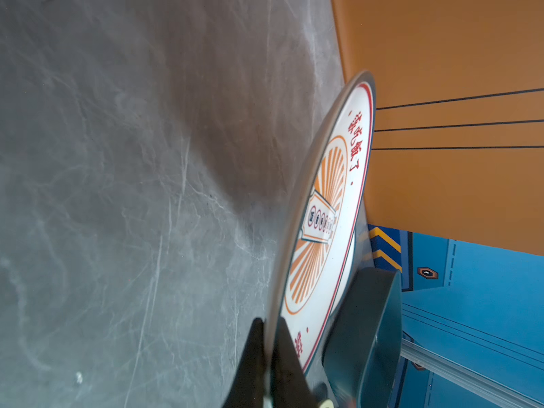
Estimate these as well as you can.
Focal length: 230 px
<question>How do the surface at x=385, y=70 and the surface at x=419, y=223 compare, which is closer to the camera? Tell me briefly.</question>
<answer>Closer: the surface at x=385, y=70</answer>
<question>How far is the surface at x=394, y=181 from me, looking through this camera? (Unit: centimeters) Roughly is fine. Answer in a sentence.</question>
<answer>I'd say 46 cm.</answer>
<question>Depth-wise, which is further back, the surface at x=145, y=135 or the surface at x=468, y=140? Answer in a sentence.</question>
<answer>The surface at x=468, y=140 is the more distant one.</answer>
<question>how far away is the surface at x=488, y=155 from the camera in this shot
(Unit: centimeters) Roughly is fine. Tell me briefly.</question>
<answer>Somewhere near 34 cm.</answer>
